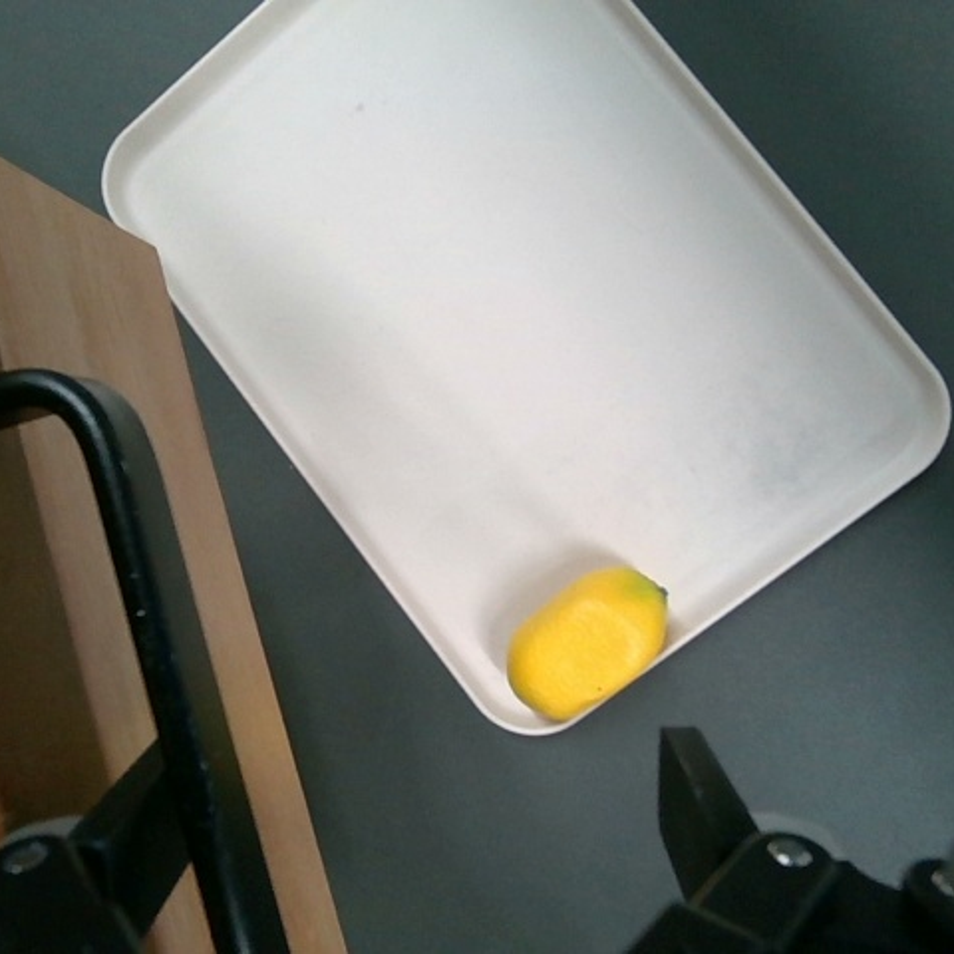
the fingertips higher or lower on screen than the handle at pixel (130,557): lower
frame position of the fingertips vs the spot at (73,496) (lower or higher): lower
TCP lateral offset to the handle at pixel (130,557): left: 4.6 cm
